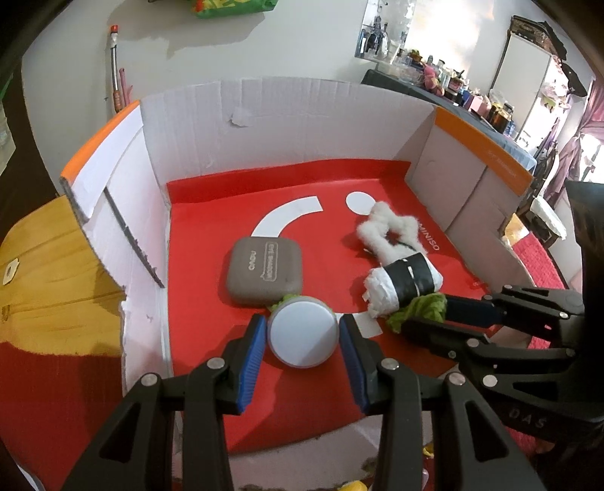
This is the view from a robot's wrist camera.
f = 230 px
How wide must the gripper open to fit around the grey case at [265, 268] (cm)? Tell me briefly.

Edge to edge, the grey case at [265, 268] spans 4.6 cm.

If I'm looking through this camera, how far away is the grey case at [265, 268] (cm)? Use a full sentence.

Measured from the camera, the grey case at [265, 268] is 14.2 cm away.

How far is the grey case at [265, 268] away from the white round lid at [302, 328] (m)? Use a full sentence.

The 3D distance between the grey case at [265, 268] and the white round lid at [302, 328] comes to 0.047 m.

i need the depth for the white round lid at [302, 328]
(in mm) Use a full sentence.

Measured from the camera, the white round lid at [302, 328] is 115 mm away.

